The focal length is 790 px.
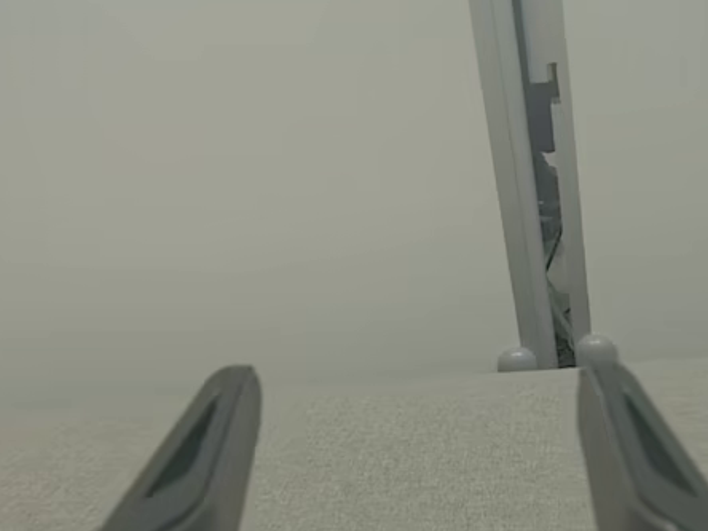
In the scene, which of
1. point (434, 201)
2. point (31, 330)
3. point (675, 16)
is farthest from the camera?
point (31, 330)

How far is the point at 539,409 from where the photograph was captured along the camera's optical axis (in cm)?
40.9

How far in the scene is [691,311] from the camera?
0.726 meters

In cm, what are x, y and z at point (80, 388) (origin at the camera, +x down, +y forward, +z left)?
(13.2, 87.3, 29.4)

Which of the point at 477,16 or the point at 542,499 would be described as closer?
the point at 542,499

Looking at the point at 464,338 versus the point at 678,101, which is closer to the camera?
the point at 678,101

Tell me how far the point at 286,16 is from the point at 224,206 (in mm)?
189

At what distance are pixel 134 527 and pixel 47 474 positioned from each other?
16.32 inches

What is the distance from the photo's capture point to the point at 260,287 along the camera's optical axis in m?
0.788

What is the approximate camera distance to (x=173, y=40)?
2.315ft

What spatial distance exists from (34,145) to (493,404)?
546 mm

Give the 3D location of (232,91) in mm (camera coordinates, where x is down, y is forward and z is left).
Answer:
(-156, 714, 109)

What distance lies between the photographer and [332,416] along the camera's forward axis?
44.6 cm

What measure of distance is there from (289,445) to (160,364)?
45.3 centimetres

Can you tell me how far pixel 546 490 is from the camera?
1.117ft

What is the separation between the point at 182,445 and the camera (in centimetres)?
9.3

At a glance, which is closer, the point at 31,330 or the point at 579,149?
the point at 579,149

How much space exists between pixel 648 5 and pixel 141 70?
1.451 feet

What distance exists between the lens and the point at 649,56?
0.636 metres

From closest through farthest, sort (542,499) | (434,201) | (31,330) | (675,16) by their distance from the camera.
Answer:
(542,499), (675,16), (434,201), (31,330)

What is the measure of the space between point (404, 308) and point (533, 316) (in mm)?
126

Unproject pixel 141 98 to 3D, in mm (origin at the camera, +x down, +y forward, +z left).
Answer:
(-153, 732, 194)

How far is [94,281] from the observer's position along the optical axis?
81.9 centimetres
